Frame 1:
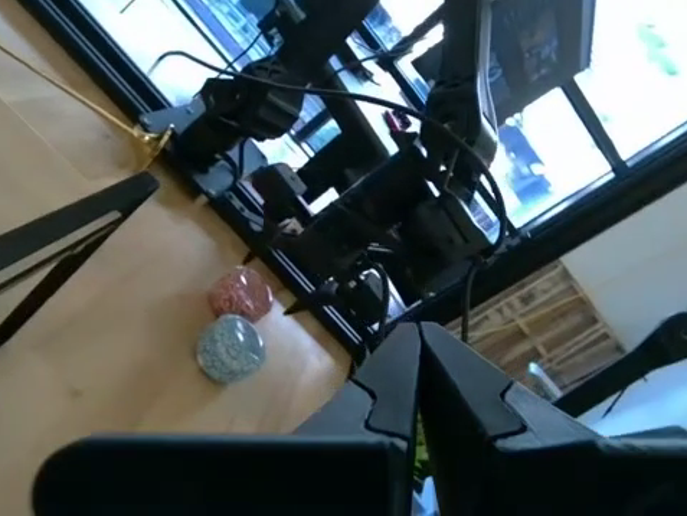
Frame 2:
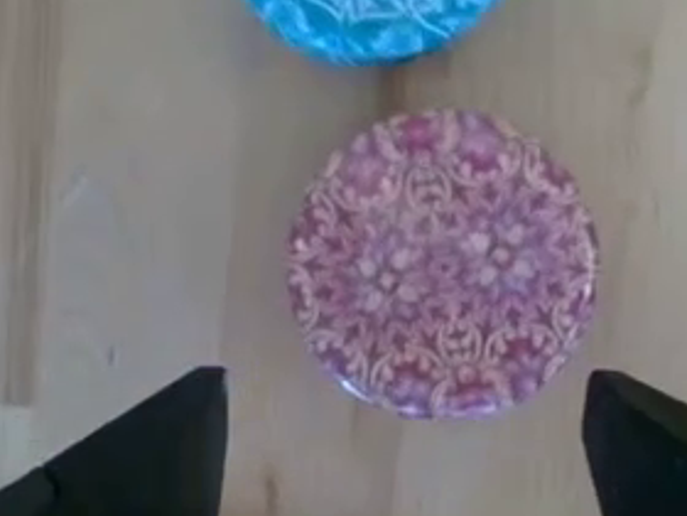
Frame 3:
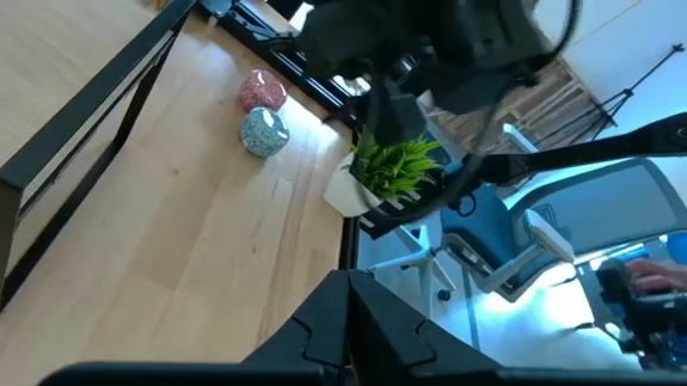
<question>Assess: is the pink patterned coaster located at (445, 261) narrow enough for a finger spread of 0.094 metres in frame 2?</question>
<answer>yes</answer>
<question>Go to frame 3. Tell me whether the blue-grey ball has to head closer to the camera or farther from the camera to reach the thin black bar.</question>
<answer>closer</answer>
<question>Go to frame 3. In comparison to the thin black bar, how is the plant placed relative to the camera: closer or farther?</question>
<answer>farther</answer>
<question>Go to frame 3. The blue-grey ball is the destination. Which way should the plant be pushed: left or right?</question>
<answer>left</answer>
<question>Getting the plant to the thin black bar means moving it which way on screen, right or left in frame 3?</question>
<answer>left</answer>
